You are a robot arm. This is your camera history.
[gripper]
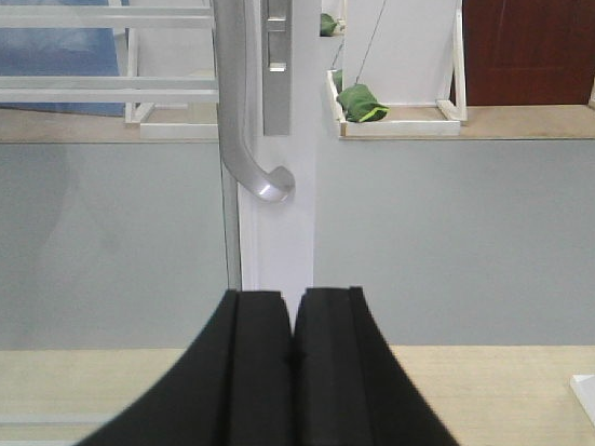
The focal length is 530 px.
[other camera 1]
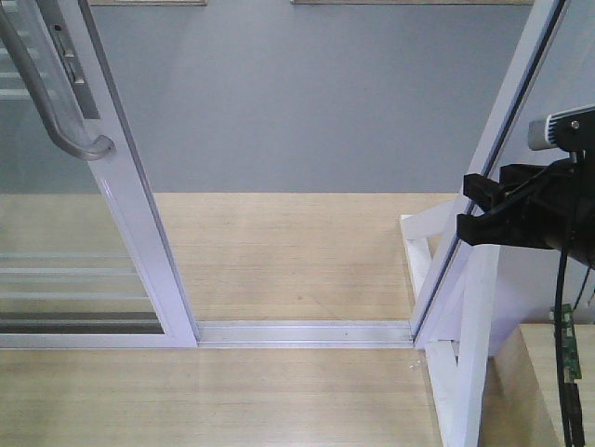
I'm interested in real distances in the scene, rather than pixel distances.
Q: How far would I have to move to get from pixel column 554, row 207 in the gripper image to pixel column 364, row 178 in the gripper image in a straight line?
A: That's roughly 76 centimetres.
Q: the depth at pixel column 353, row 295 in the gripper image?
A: It's 11 centimetres away.
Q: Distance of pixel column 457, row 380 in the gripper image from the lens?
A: Somewhere near 129 centimetres.
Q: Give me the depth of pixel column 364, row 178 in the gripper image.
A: Roughly 236 centimetres from the viewpoint.
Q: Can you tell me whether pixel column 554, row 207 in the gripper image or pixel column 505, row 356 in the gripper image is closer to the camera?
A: The closer one is pixel column 505, row 356 in the gripper image.
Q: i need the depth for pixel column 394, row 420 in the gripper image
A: Depth: 8 centimetres.
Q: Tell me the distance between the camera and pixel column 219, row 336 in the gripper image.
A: Estimated at 10 centimetres.
